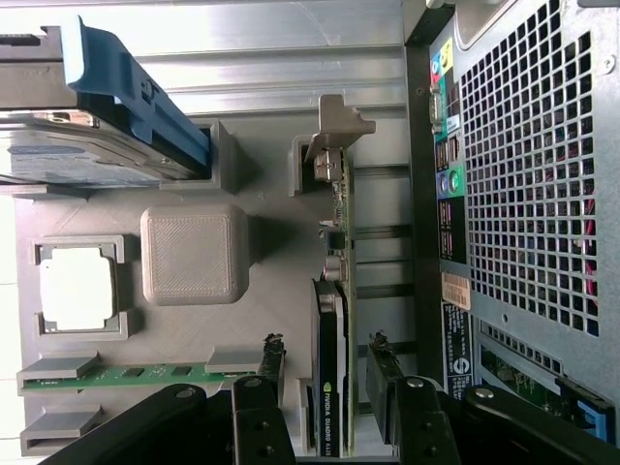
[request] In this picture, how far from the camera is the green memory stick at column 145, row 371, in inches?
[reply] The camera is 9.4 inches from the green memory stick at column 145, row 371.
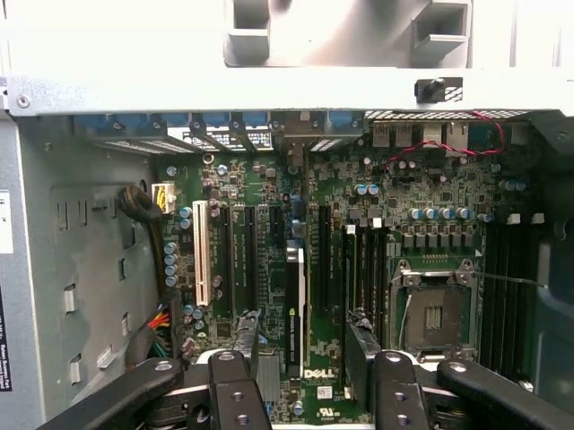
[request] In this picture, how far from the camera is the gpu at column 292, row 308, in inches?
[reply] The camera is 9.2 inches from the gpu at column 292, row 308.
